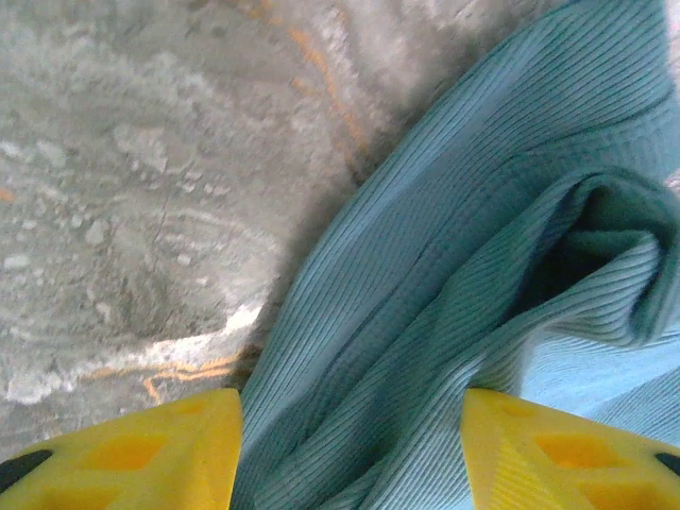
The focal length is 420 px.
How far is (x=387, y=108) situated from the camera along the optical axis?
9.4cm

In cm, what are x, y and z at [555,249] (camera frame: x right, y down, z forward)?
(5.3, -0.2, 10.5)

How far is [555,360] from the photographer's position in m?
0.105

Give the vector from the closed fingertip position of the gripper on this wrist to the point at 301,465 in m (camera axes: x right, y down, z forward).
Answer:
(-0.013, 0.020, 0.016)

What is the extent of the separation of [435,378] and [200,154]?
0.072 metres

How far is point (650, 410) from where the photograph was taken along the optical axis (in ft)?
0.495

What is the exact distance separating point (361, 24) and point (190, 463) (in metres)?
0.087

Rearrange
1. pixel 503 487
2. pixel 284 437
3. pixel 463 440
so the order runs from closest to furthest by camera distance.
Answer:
pixel 503 487 < pixel 463 440 < pixel 284 437

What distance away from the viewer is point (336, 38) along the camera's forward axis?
0.277 ft

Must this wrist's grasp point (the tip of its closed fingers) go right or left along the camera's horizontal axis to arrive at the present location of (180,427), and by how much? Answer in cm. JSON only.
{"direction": "left", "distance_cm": 3.0}

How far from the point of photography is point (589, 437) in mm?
68

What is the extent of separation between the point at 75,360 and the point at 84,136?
5.2 centimetres

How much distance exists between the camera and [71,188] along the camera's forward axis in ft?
0.264

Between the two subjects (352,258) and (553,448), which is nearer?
(553,448)

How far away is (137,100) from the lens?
7.8cm

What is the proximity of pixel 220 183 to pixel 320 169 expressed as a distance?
0.073 ft

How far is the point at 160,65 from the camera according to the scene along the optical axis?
3.01 inches

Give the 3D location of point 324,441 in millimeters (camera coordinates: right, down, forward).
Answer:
(-5, 48, 108)

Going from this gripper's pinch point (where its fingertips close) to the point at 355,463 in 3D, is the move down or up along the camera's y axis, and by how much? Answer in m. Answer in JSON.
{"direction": "down", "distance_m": 0.020}

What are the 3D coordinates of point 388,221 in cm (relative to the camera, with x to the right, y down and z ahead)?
(1.0, -0.8, 10.1)

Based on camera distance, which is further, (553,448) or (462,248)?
(462,248)

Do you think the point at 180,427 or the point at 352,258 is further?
the point at 352,258

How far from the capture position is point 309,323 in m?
0.103

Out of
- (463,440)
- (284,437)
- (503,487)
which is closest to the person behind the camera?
(503,487)

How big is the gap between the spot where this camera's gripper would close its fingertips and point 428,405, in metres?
0.018

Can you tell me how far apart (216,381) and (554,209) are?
97 mm

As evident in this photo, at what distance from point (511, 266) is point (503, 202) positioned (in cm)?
1.8
